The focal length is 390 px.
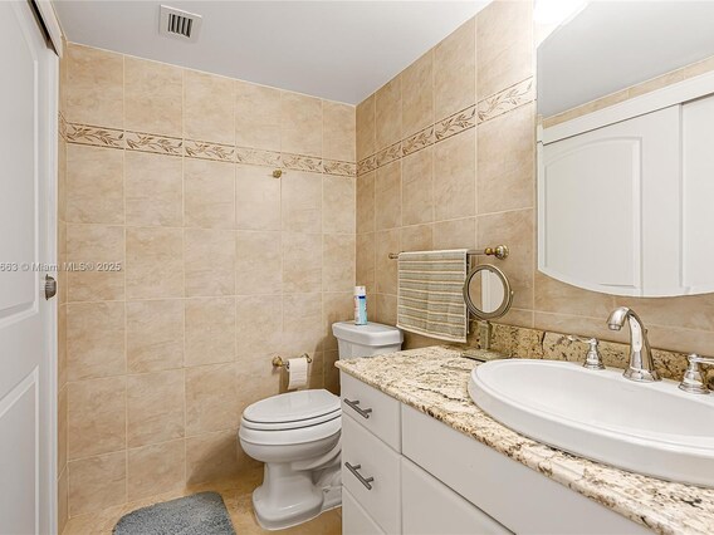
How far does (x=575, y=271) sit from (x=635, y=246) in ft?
0.60

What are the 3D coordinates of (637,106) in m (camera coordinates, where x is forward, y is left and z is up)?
(1.00, -0.72, 0.42)

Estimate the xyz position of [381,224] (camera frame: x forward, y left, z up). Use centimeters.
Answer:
(214, -13, 24)

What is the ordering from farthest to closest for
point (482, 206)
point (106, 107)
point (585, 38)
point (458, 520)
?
1. point (106, 107)
2. point (482, 206)
3. point (585, 38)
4. point (458, 520)

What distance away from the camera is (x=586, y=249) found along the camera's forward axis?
1.13m

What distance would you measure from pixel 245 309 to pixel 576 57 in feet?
5.87

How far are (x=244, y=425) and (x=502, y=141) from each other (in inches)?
62.1

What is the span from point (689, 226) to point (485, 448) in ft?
2.28

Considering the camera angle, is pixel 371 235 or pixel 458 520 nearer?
pixel 458 520

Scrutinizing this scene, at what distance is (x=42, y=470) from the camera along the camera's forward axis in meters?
1.27

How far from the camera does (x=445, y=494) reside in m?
0.88

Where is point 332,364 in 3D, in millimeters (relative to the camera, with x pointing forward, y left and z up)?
(2354, 147, -587)

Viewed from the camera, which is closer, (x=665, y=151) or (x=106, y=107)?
(x=665, y=151)

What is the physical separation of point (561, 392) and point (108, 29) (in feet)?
7.12

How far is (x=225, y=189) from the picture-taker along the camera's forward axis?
6.75ft

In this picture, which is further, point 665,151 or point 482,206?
point 482,206

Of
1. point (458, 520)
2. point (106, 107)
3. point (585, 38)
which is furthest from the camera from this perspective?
point (106, 107)

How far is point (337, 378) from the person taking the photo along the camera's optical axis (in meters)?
2.36

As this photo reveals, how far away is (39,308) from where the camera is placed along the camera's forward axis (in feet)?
4.14

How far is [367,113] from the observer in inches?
89.8

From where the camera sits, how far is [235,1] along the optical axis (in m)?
1.47

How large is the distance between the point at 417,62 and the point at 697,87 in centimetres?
124

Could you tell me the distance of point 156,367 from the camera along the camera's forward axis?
1915 millimetres
